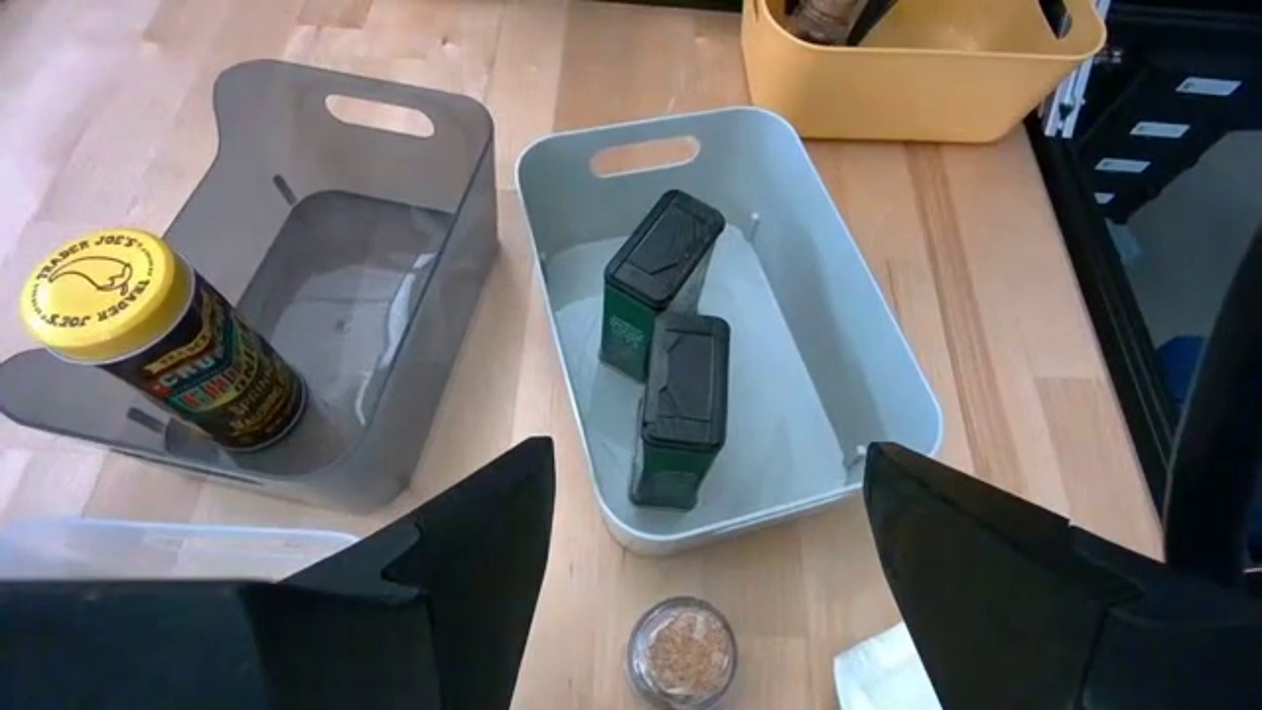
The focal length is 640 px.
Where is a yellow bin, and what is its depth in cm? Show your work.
Pixel: (957, 66)
Edge pixels: (746, 71), (1069, 71)
Size in pixels = 1069 − 746 = 323 px
True size ≈ 18.8 cm
Distance from the camera = focal length × true size ÷ size in pixels = 640 × 18.8 ÷ 323 = 37.3 cm
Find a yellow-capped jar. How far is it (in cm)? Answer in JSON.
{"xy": [125, 312], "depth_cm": 20.9}
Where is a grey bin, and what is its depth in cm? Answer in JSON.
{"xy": [336, 223], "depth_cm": 36.7}
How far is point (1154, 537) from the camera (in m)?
0.316
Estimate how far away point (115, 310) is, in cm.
20.9
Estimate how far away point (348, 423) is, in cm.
31.4
